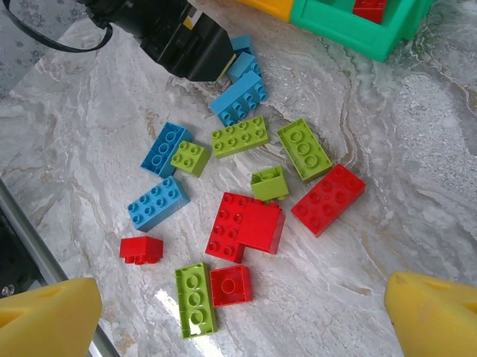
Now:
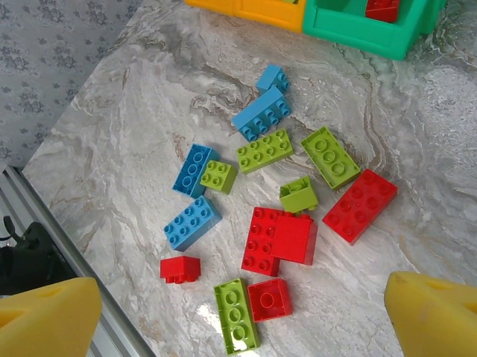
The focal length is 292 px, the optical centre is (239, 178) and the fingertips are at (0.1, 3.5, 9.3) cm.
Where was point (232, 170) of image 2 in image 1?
[205, 153]
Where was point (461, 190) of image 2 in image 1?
[423, 192]
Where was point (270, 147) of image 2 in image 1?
[246, 133]
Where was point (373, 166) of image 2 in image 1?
[345, 162]
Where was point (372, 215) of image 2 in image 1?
[339, 209]
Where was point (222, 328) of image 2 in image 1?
[180, 311]
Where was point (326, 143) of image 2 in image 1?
[302, 135]
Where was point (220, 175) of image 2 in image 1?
[192, 156]
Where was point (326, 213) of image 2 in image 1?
[295, 204]
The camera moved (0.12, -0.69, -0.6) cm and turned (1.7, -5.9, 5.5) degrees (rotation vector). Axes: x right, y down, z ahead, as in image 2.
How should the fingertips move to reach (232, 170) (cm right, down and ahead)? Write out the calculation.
In image 1: (205, 153)
Lens distortion: small
With the camera's turn undone = (205, 153) rotated by (-1.7, 5.9, -5.5) degrees = (233, 164)
Disparity in y = 164 - 170 = -6 px, too small to triangulate
Estimated depth ~ 33.8 cm
Right of the camera = (x - centre x) * depth / focal length = (232 - 239) * 33.8 / 292 = -0.8 cm
Down from the camera = (y - centre y) * depth / focal length = (170 - 178) * 33.8 / 292 = -0.9 cm
Offset = (right, down, depth) - fingertips = (-0.8, -0.9, 33.8) - (0.1, 3.5, 9.3) = (-0.9, -4.4, 24.5) cm
Between the fingers? no
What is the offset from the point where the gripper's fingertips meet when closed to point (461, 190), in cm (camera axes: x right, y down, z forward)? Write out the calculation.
In image 1: (423, 192)
Lens distortion: small
With the camera's turn undone = (423, 192) rotated by (-1.7, 5.9, -5.5) degrees = (469, 181)
Disparity in y = 181 - 190 = -9 px, too small to triangulate
Estimated depth ~ 24.3 cm
Right of the camera ~ 18.7 cm
Down from the camera ~ 1.0 cm
Offset = (right, down, depth) - fingertips = (18.7, 1.0, 24.3) - (0.1, 3.5, 9.3) = (18.6, -2.5, 15.0) cm
Between the fingers? no
